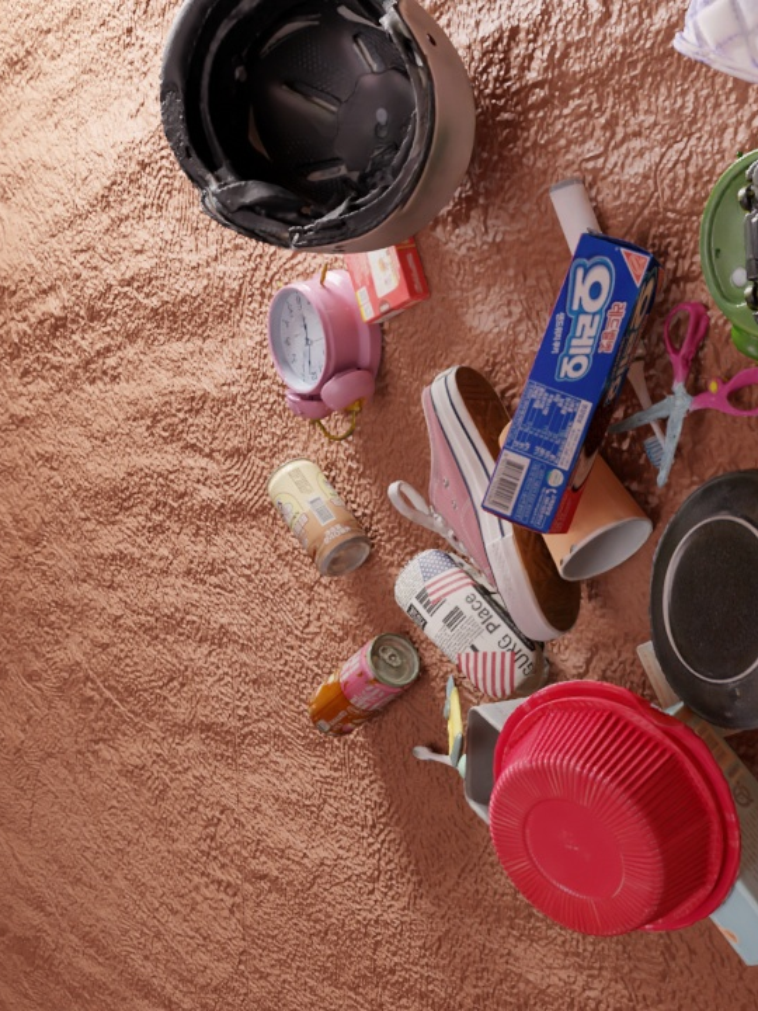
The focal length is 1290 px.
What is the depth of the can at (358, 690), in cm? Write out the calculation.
Edge pixels: (315, 726), (413, 645)
Real span ≈ 12.6 cm
Apparent span = √((413 - 315)² + (726 - 645)²) = 127 px
Depth = focal length · real span / apparent span = 1290 · 12.6 / 127 = 128.0 cm
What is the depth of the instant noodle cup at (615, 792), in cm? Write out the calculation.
Edge pixels: (614, 684), (614, 936)
Real span ≈ 17.1 cm
Apparent span = 936 - 684 = 252 px
Depth = focal length · real span / apparent span = 1290 · 17.1 / 252 = 87.5 cm
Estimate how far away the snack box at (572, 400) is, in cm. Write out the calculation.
Edge pixels: (630, 242), (522, 527)
Real span ≈ 21.3 cm
Apparent span = √((630 - 522)² + (527 - 242)²) = 305 px
Depth = focal length · real span / apparent span = 1290 · 21.3 / 305 = 90.1 cm
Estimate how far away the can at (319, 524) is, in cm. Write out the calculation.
Edge pixels: (282, 465), (354, 570)
Real span ≈ 12.5 cm
Apparent span = √((354 - 282)² + (570 - 465)²) = 127 px
Depth = focal length · real span / apparent span = 1290 · 12.5 / 127 = 127.0 cm
